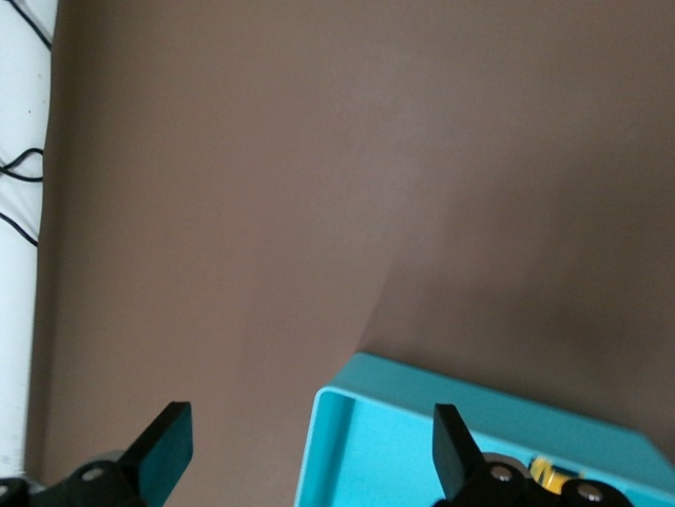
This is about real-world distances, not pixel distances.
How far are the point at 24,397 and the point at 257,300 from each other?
41.7 cm

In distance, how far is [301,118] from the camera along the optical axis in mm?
421

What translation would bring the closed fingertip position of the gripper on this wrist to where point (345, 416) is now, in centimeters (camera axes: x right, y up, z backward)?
(1.6, -12.0, -30.4)

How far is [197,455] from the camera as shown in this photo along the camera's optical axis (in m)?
0.55

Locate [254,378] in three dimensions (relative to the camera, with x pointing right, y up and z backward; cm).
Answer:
(-10.5, -14.7, -49.7)

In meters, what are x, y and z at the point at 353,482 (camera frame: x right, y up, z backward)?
(0.016, -0.268, -0.487)

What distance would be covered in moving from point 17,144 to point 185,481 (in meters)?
0.48

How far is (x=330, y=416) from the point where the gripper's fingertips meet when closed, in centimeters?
27.5

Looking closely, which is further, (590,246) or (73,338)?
(73,338)

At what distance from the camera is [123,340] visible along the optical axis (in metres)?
0.54

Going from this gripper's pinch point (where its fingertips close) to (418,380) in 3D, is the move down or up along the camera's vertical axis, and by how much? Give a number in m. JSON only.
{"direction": "down", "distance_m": 0.061}

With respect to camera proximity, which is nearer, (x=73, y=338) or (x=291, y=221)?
(x=291, y=221)

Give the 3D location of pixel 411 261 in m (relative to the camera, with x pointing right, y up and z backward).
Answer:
(0.073, -0.003, -0.419)

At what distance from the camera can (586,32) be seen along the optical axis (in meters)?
0.34

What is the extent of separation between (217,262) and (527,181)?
1.123ft

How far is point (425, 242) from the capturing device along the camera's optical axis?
1.349ft

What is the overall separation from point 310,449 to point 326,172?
10.66 inches

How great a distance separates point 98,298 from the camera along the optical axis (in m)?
0.54

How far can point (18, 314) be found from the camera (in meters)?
0.55

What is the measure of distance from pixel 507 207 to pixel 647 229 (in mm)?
118

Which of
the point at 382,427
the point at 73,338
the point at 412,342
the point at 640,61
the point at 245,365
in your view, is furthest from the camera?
the point at 73,338

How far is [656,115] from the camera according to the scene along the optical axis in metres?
0.34

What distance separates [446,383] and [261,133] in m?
0.33

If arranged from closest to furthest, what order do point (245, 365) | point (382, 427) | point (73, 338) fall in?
point (382, 427) → point (245, 365) → point (73, 338)

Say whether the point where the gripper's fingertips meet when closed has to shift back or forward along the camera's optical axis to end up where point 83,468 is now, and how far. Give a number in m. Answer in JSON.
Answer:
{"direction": "back", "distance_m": 0.060}

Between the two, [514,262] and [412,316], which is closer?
[514,262]

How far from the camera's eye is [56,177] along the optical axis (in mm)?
517
